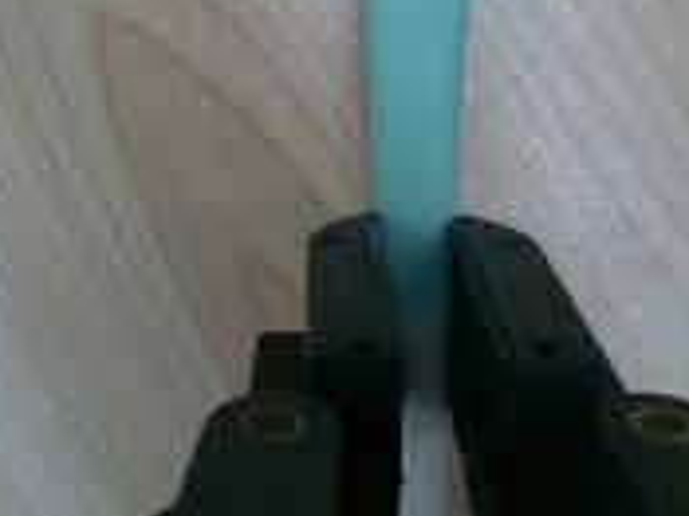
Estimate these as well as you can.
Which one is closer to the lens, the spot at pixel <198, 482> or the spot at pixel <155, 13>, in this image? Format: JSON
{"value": "spot at pixel <198, 482>"}
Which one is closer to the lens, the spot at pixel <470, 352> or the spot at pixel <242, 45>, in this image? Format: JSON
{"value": "spot at pixel <470, 352>"}
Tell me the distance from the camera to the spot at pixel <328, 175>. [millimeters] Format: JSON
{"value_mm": 119}
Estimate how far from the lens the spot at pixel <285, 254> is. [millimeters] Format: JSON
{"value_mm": 120}
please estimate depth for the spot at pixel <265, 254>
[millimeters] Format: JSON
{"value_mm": 120}
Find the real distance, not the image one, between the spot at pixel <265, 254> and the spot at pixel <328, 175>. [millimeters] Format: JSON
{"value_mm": 14}
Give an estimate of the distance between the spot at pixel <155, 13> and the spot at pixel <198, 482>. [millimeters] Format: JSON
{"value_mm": 75}
